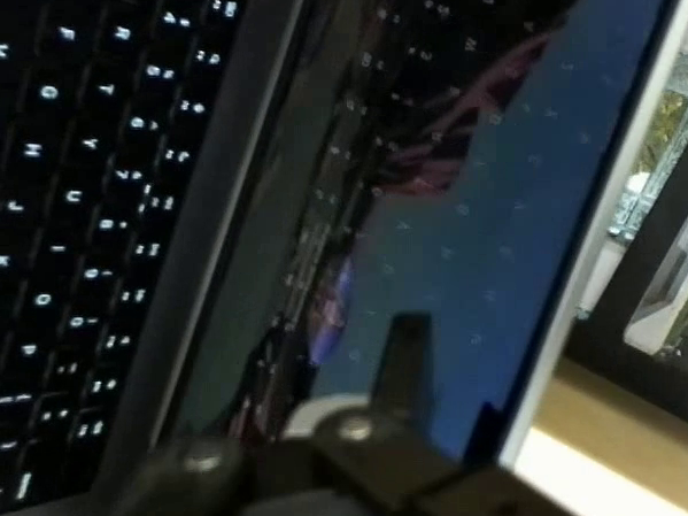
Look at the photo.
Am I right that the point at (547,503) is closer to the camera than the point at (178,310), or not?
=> yes
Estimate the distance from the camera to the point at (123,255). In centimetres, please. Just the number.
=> 31.8
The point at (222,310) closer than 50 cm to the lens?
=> yes
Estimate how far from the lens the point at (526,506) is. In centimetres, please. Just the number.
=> 9.1
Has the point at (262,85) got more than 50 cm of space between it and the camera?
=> no
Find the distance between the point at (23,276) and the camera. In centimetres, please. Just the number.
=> 29.4
